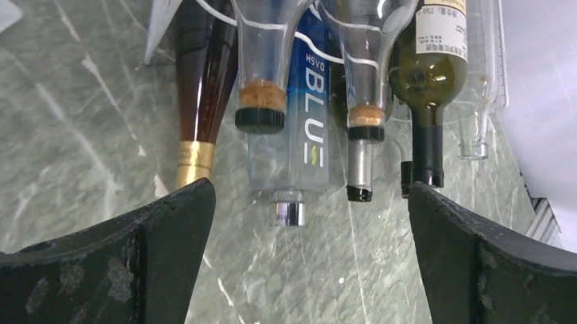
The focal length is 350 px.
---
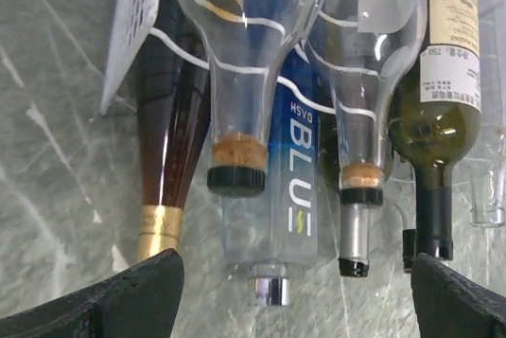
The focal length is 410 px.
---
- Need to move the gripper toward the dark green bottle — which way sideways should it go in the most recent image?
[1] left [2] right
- [2] right
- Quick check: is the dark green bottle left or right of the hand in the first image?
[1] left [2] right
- [2] right
